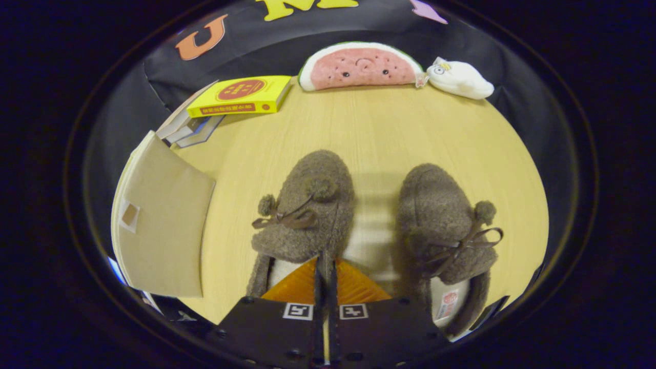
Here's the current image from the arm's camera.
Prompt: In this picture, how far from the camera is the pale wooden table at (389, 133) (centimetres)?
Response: 24.6 cm.

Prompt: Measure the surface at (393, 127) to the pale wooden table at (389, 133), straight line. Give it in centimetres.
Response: 2.2 cm.

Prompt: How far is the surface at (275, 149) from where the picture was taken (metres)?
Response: 0.259 m.

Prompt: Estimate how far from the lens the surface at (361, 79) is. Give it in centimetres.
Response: 29.5 cm.

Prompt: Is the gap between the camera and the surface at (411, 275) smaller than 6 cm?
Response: No.

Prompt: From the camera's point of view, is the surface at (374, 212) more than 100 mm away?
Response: Yes.

